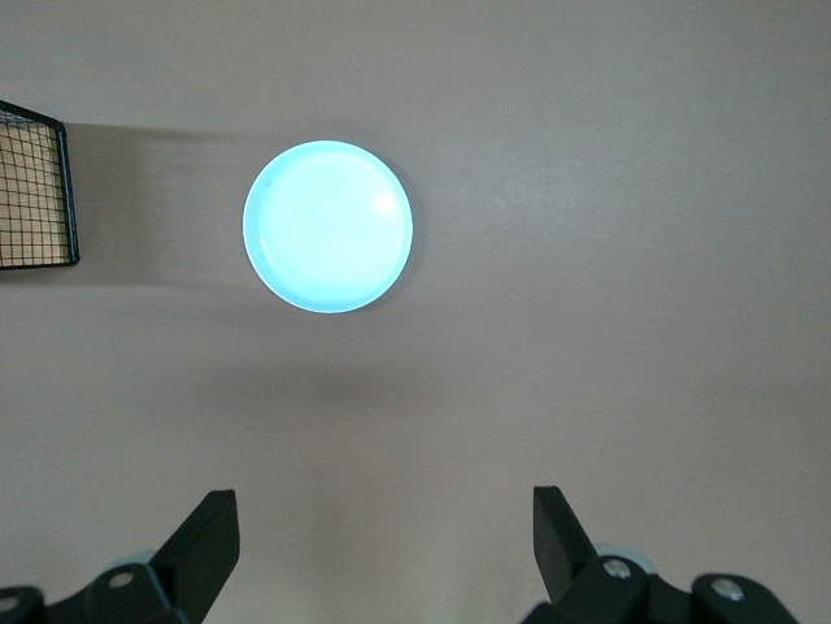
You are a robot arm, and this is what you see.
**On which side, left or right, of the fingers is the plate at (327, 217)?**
left

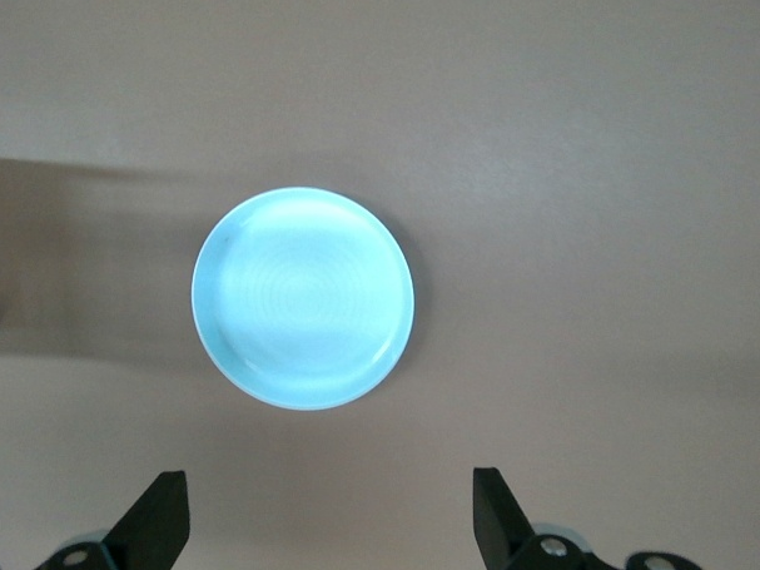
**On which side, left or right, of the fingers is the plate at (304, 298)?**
left

